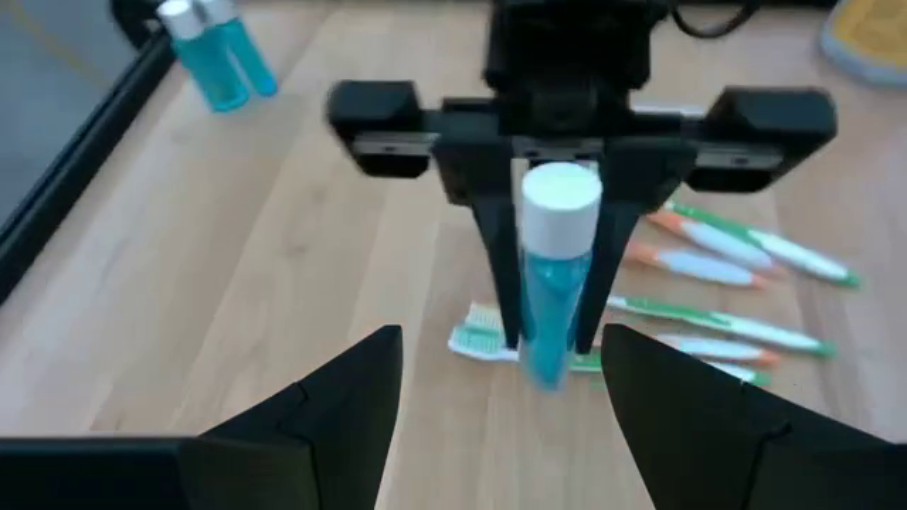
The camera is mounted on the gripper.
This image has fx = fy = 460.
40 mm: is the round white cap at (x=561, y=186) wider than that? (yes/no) No
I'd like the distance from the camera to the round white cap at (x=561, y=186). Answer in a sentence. From where the picture was taken, the round white cap at (x=561, y=186) is about 12.8 cm away.
